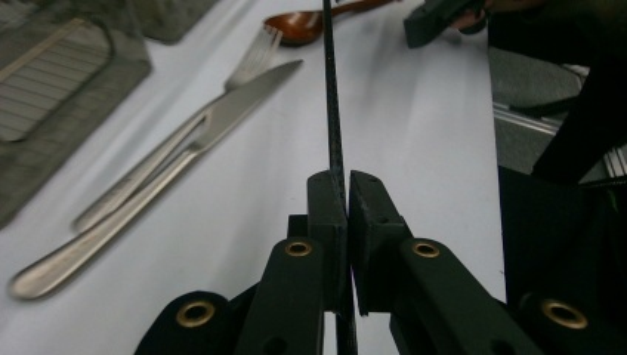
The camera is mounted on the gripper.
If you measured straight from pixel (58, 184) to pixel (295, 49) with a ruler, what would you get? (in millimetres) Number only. 199
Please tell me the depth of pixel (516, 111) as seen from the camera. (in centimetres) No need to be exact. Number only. 111
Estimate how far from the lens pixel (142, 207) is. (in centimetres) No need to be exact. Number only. 18
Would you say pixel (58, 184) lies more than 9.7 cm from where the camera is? Yes.
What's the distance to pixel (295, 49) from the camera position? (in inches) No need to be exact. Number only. 11
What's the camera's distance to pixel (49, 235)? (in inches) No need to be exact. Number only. 7
